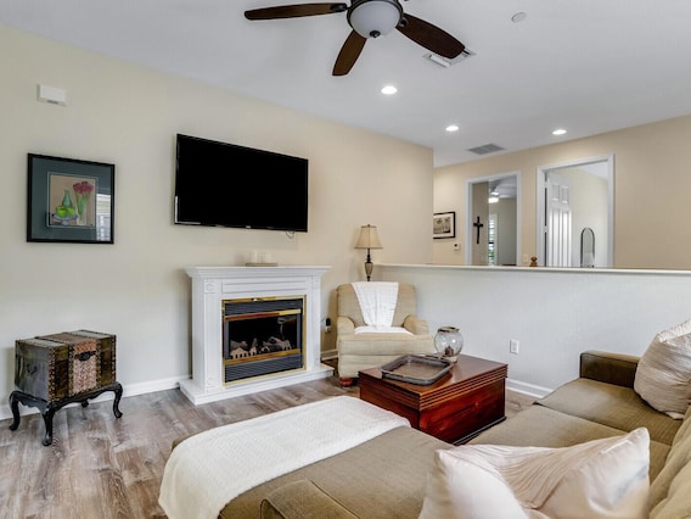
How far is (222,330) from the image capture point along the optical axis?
3.26 metres

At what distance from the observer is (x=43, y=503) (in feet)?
5.88

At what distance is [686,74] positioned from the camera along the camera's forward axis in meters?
3.46

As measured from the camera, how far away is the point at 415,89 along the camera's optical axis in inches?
147

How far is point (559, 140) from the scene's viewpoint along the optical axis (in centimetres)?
536

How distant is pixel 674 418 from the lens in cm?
181

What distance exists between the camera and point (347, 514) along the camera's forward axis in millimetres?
884

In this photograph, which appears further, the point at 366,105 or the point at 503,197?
the point at 503,197

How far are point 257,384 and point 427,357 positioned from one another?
1572 mm

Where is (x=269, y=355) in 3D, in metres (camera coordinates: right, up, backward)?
(-0.70, -0.87, -3.56)

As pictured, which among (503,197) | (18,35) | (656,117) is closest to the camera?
(18,35)

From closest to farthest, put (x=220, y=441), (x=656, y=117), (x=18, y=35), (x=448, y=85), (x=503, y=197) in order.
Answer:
(x=220, y=441)
(x=18, y=35)
(x=448, y=85)
(x=656, y=117)
(x=503, y=197)

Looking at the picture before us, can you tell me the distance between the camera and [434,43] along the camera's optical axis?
2.34m

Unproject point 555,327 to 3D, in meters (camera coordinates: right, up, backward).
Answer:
(1.72, -0.55, -3.28)

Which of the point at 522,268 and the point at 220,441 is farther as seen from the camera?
the point at 522,268

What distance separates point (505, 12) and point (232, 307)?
2.94m

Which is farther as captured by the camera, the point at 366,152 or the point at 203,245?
the point at 366,152

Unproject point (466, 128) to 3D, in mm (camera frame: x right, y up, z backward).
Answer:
(1478, 1602, -4865)

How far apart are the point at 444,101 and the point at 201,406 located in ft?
11.9

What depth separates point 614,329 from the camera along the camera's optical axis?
2975 mm

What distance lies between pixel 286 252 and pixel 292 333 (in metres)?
0.88

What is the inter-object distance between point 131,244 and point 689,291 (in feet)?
13.4

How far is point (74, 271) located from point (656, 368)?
3.73 meters
